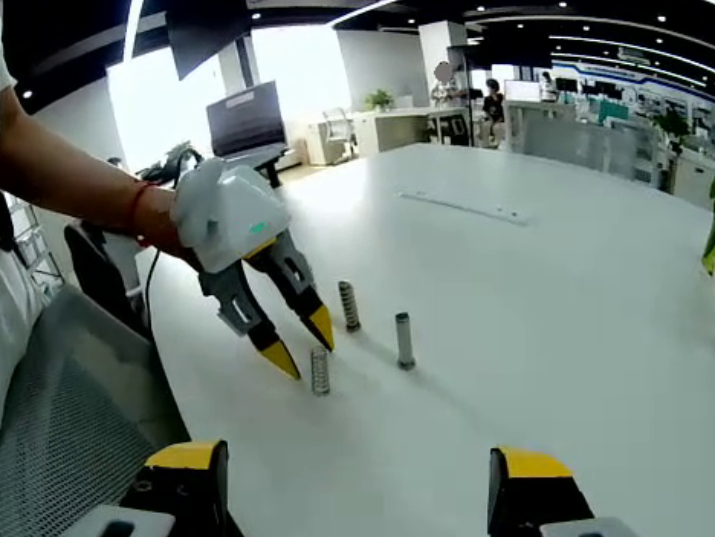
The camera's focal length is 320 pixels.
What distance separates the white table at (579,348) from the camera, in inches?
=> ~10.4 in
What distance separates the bare pin at (405,341) from the camera, in inches?
=> ~10.9 in
What distance separates the spring-wrapped pin at (347,306) from the camera, in inches?
=> ~13.2 in
What distance separates the point at (338,199) from the camera, in inches?
=> ~30.2 in
What distance separates the spring at (321,371) from the camera, in inches?
=> ~11.7 in
What distance separates the point at (448,348) from the camera, in inches?
=> ~12.0 in
please estimate depth for the point at (585,357)
Use inches.
=> ~10.0 in
What is the depth value of the point at (390,366), in inches?
=> ~11.6 in
